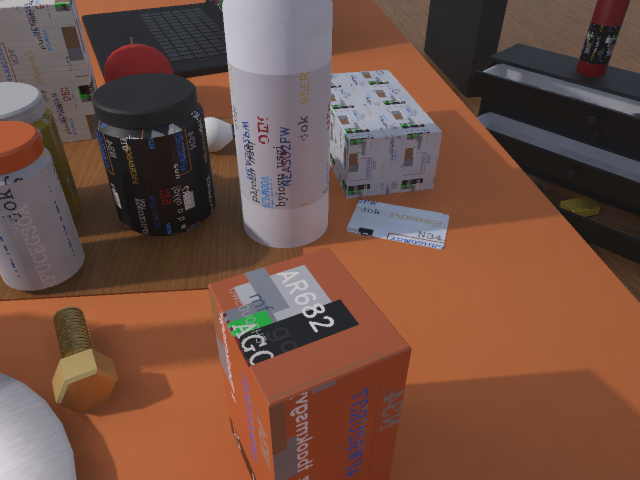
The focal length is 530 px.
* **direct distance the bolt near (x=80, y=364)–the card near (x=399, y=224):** 28 centimeters.
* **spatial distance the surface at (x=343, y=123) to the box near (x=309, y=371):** 34 centimeters.
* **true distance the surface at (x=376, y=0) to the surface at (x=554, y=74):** 282 centimeters.
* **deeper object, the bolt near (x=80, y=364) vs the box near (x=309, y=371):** The bolt.
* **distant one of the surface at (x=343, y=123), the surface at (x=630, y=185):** The surface at (x=630, y=185).
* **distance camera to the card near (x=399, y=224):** 48 centimeters.
